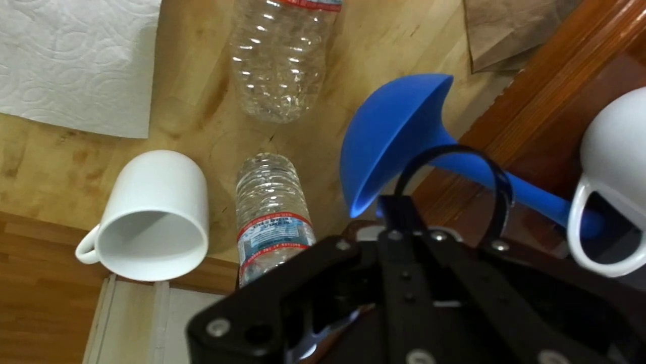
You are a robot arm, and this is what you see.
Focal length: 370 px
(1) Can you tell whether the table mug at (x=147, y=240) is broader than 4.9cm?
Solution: Yes
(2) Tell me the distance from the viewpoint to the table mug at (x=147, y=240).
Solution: 13.2in
